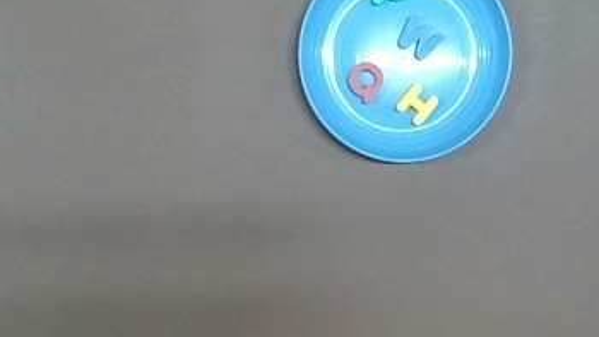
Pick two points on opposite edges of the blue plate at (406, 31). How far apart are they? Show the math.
Real size ≈ 19.6 cm
Edge pixels: (298, 53), (510, 53)
Size in the image = 510 - 298 = 212 px
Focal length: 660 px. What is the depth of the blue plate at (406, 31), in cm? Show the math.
Depth = focal length * real size / size in the image = 660 * 19.6 / 212 = 61.0 cm
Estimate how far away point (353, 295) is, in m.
0.659
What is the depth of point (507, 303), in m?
0.662
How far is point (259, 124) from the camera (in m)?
0.637
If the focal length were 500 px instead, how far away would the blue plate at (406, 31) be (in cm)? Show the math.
Depth = focal length * real size / size in the image = 500 * 19.6 / 212 = 46.2 cm
